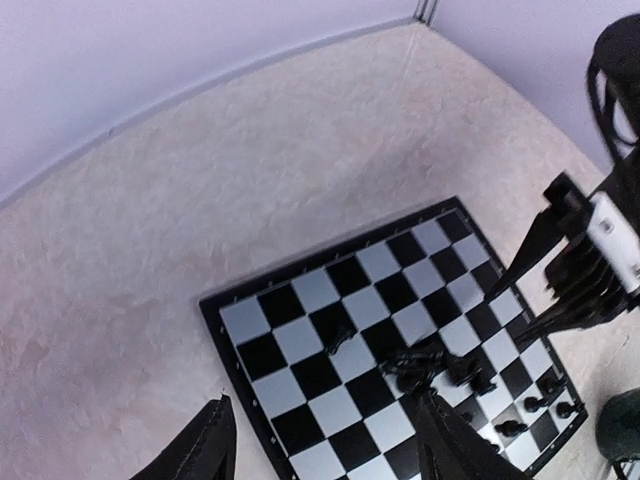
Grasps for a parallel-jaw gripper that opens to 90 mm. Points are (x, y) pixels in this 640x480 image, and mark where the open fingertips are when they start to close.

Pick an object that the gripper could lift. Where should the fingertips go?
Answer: [[414, 334], [420, 403]]

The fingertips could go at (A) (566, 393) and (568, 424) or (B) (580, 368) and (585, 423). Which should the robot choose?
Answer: A

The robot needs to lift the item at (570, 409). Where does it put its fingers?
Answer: [[571, 390], [574, 424]]

